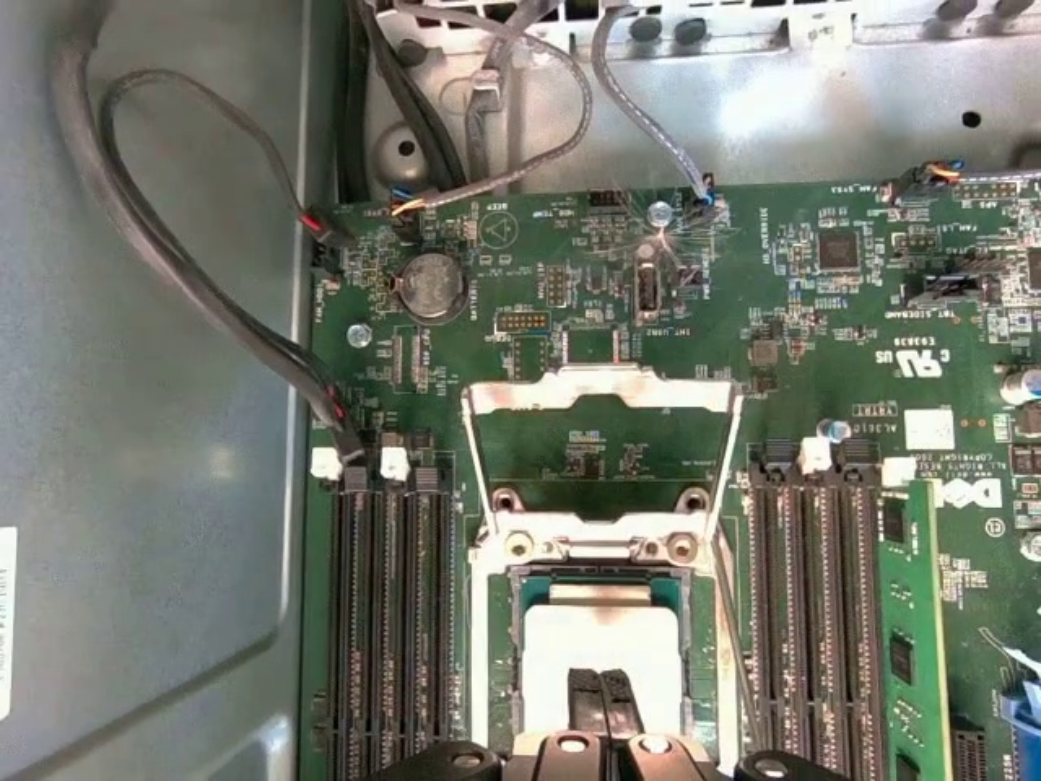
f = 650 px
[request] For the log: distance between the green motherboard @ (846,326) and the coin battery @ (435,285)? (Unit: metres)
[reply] ~0.123 m
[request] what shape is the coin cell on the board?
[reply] Round and flat, like a disc
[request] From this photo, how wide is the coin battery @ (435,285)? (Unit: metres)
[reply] ~0.023 m
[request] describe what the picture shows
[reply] A gripper reaches over an open computer case, with its black fingertips above the processor on a Dell motherboard and the metal socket frame flipped up.
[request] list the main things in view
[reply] A green circuit board with a CPU socket, memory slots, a RAM stick, a coin cell, cables, a metal case and black gripper fingers.
